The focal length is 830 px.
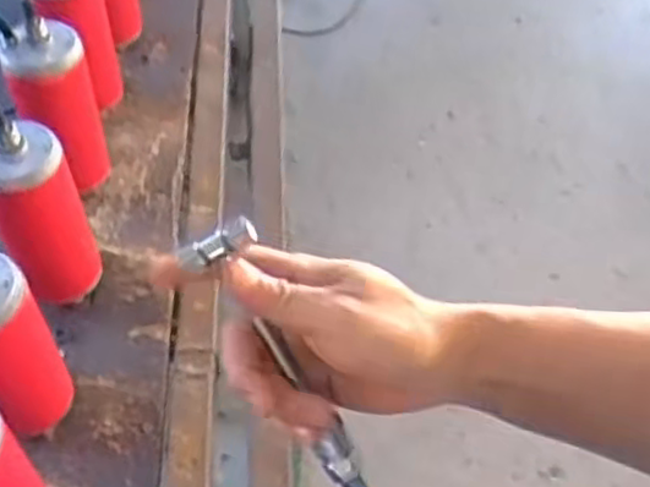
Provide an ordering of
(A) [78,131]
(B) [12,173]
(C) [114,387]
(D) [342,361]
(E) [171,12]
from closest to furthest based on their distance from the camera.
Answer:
(D) [342,361] → (B) [12,173] → (C) [114,387] → (A) [78,131] → (E) [171,12]

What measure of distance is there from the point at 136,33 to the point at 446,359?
747 millimetres

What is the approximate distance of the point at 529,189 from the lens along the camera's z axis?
6.264 ft

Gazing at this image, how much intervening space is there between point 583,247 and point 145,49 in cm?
122.5

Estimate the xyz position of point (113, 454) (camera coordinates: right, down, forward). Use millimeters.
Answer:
(-179, 178, 685)

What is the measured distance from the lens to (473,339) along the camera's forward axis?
1.449 ft

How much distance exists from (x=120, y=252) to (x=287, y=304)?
42.6 centimetres

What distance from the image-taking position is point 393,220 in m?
1.791

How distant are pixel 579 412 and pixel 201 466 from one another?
0.350 meters

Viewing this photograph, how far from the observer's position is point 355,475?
1.521 feet

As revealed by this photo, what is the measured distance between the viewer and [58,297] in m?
0.763

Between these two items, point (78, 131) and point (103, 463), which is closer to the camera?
point (103, 463)

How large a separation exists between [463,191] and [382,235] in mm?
232

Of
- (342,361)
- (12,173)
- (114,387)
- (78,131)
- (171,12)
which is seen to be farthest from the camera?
(171,12)

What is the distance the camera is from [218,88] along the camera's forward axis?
96.8 centimetres

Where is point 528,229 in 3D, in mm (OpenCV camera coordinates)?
(460, -31, 1898)

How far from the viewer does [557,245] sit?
1.899 m

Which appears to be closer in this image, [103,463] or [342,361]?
[342,361]

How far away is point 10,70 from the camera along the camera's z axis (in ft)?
2.406

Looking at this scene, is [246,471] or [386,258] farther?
[386,258]

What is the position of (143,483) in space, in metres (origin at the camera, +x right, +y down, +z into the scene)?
(-0.149, 0.198, 0.669)

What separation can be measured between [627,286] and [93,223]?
1217 mm

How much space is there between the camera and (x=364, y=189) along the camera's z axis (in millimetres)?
1767
